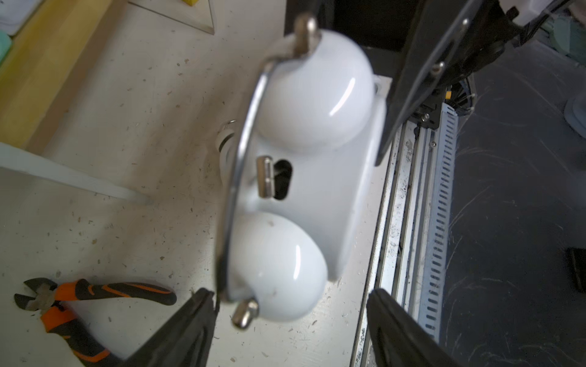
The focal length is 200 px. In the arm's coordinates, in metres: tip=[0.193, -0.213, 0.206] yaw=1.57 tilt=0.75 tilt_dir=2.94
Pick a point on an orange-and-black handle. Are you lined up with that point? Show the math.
Orange-and-black handle: pixel (76, 291)
Going straight down, the gripper lands at: (292, 299)
Offset right in the image ~ -0.207 m
Offset up in the image ~ -0.022 m, after correcting for the viewing angle (in raw pixels, the point is above the landing spot)
Image right, in the arm's axes = (cos(yaw), sin(yaw)) = (cos(1.57), sin(1.57)) = (0.001, 1.000)
Image up, in the arm's axes = (-sin(yaw), cos(yaw)) = (-1.000, 0.001)
Move = offset right * image right + offset up * image up = -0.207 * (0.001, 1.000) + (-0.022) * (-1.000, 0.001) = (0.022, -0.207) m
New position = tip + move = (0.193, -0.213) + (0.022, -0.207) = (0.215, -0.420) m
Length of the move = sqrt(0.022**2 + (-0.207)**2) = 0.208 m
Lined up (within 0.02 m)? 0.208 >= 0.02, so no
